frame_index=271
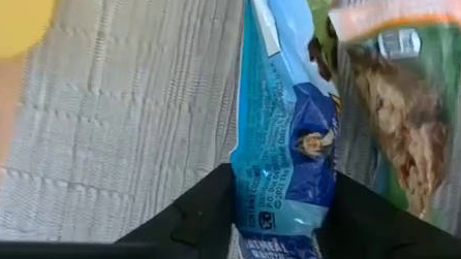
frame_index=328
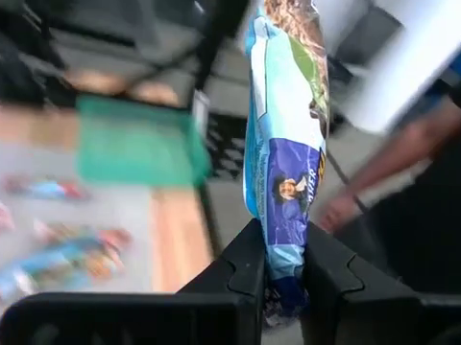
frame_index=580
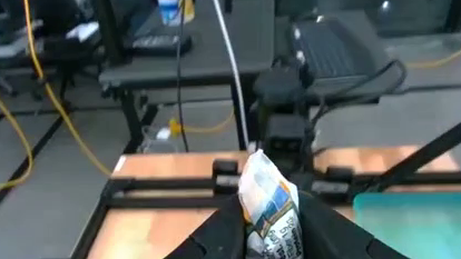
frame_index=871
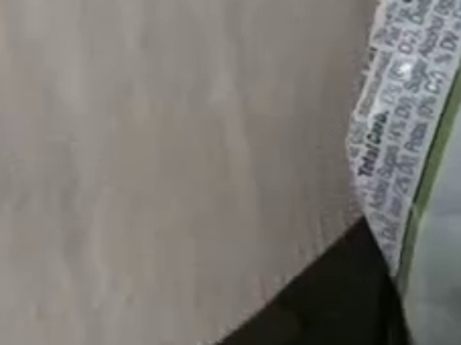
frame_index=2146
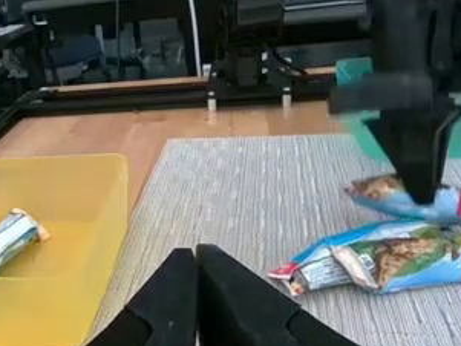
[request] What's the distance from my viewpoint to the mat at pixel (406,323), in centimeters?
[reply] 34.7cm
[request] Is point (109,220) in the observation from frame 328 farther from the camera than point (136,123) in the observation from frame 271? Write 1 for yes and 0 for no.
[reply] 1
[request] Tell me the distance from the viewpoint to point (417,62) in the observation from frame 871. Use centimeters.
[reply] 8.1cm
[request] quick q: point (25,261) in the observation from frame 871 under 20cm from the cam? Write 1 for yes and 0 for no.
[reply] 1
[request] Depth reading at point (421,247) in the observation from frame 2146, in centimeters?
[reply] 38.1cm
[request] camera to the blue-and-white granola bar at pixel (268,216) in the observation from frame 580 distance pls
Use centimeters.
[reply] 8.7cm
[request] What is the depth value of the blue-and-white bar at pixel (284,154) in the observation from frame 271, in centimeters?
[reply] 8.3cm
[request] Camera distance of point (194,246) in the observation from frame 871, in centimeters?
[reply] 11.9cm
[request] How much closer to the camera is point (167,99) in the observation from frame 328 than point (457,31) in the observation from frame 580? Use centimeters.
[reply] 240.5cm
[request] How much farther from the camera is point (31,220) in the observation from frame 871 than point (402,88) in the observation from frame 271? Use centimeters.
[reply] 2.1cm
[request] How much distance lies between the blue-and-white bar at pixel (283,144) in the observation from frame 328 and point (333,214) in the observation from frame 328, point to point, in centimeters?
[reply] 79.2cm
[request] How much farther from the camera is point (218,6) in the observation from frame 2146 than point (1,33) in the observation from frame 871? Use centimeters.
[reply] 87.8cm
